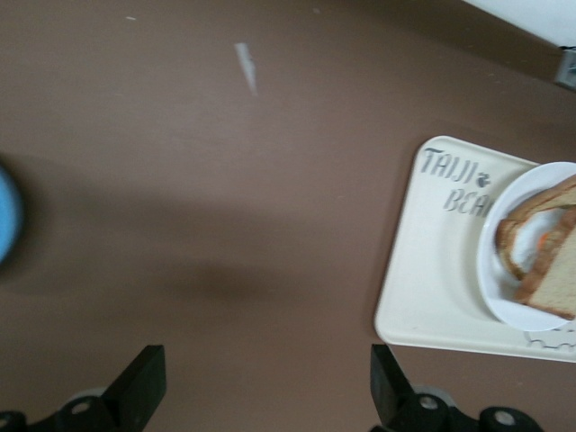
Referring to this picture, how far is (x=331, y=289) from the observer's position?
42.0 centimetres

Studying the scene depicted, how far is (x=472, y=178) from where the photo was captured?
1.448ft

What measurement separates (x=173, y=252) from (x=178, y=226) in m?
0.029

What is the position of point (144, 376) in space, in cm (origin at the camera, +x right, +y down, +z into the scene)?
(-5.5, 5.8, 12.9)

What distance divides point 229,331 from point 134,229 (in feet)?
0.506

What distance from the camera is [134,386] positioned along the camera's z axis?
0.122 meters

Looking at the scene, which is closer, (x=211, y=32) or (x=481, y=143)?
(x=211, y=32)

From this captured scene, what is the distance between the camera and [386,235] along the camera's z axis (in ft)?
1.398

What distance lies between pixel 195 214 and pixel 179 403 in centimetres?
22.0

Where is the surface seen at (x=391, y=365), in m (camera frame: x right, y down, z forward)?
(0.037, 0.054, 0.128)

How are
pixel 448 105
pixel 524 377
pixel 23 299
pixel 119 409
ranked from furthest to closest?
pixel 524 377 > pixel 448 105 > pixel 23 299 > pixel 119 409

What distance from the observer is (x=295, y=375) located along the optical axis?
42.6cm

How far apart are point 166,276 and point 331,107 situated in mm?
258

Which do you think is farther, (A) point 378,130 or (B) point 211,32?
(A) point 378,130

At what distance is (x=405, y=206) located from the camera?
422 mm

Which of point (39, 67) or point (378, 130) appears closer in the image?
point (39, 67)

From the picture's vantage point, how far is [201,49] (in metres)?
0.347

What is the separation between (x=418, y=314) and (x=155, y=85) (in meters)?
0.410

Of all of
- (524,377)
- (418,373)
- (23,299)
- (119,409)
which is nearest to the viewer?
(119,409)

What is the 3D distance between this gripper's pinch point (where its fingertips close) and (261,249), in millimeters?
231

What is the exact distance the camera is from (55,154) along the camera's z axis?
0.331m

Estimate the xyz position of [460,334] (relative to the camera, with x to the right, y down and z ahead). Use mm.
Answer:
(231, 156, 473)

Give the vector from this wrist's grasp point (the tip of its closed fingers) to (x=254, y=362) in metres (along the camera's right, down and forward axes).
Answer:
(-0.033, 0.105, 0.247)

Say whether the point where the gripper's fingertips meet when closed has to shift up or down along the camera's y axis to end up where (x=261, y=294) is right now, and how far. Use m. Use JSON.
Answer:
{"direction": "down", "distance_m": 0.023}

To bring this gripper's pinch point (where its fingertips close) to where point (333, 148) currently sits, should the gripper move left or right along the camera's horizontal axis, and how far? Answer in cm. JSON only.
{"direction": "right", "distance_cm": 5.8}

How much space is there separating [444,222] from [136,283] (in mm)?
371

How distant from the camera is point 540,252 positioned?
16.46 inches
